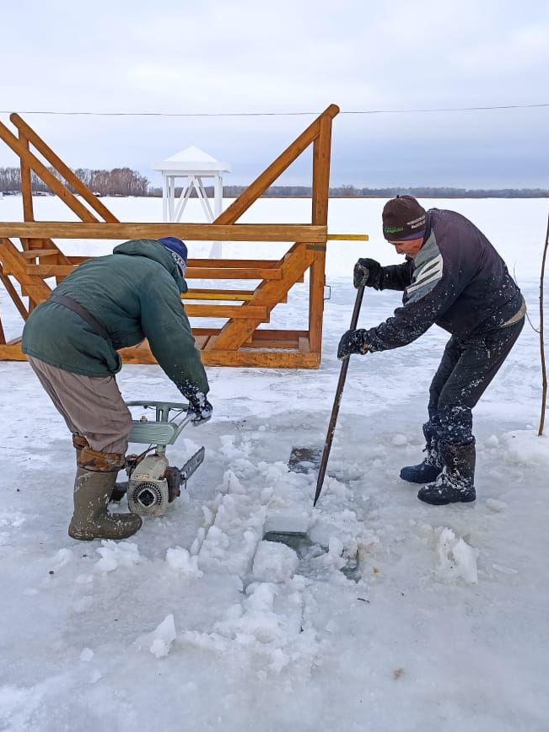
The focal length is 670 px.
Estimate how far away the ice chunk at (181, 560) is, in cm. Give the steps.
Endpoints: (165, 557), (203, 573)
Actual span ≈ 18.4 cm
Apparent span = sqrt((203 - 165)^2 + (573 - 557)^2) = 41 px
Depth = focal length * actual span / apparent span = 670 * 18.4 / 41 = 300.7 cm
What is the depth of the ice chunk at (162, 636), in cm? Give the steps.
Endpoints: (173, 616), (153, 655)
Actual span ≈ 16.8 cm
Apparent span = sqrt((173 - 153)^2 + (655 - 616)^2) = 44 px
Depth = focal length * actual span / apparent span = 670 * 16.8 / 44 = 255.8 cm
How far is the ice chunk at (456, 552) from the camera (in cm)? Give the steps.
Endpoints: (449, 528), (449, 579)
Actual span ≈ 23.3 cm
Apparent span = 579 - 528 = 51 px
Depth = focal length * actual span / apparent span = 670 * 23.3 / 51 = 306.1 cm
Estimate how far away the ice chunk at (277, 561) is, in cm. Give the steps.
Endpoints: (252, 562), (299, 562)
Actual span ≈ 21.2 cm
Apparent span = 299 - 252 = 47 px
Depth = focal length * actual span / apparent span = 670 * 21.2 / 47 = 302.2 cm
